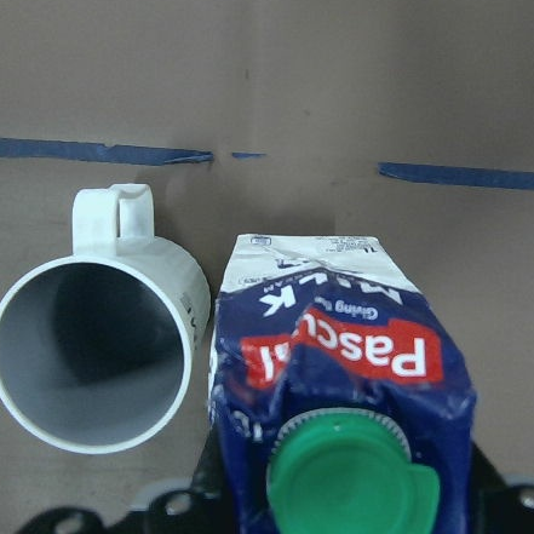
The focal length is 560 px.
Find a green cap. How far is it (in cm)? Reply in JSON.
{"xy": [343, 476], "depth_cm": 11.9}
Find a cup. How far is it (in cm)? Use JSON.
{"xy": [95, 334], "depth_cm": 31.6}
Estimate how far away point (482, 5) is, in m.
0.299
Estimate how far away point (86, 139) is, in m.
0.305
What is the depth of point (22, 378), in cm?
23.7
